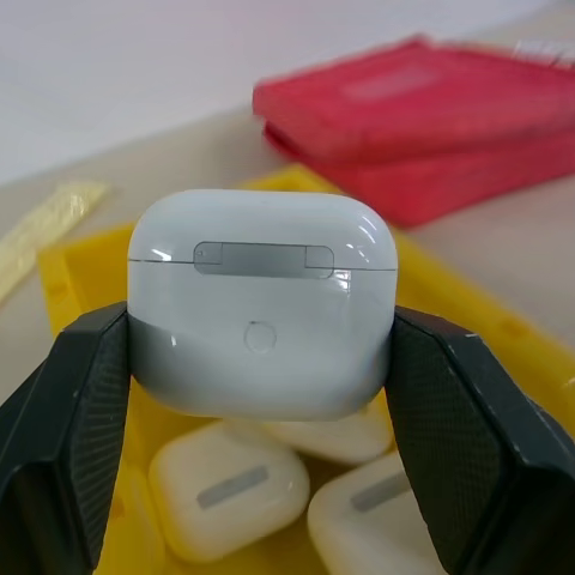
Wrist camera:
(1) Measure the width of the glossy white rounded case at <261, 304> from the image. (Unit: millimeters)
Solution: 51 mm
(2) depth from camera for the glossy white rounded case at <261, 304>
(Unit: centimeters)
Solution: 8.8 cm
